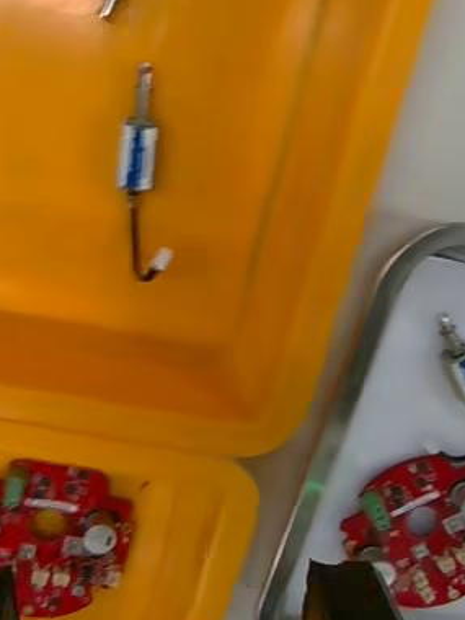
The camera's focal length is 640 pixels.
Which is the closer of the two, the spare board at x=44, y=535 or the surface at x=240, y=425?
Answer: surface at x=240, y=425
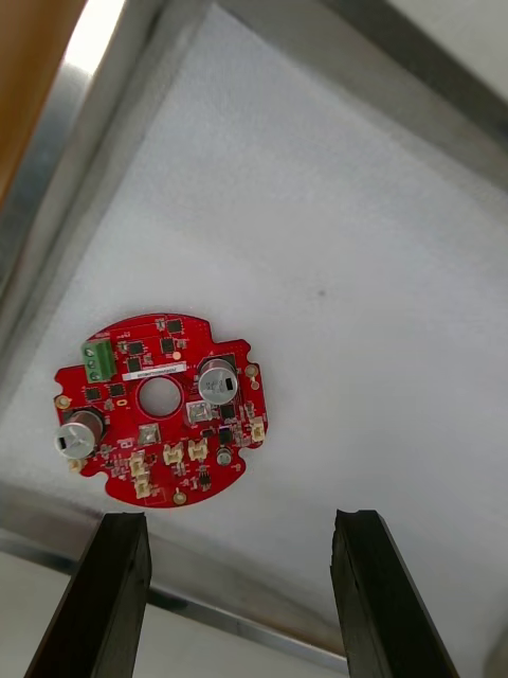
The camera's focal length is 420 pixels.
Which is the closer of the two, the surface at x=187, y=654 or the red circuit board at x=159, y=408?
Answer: red circuit board at x=159, y=408
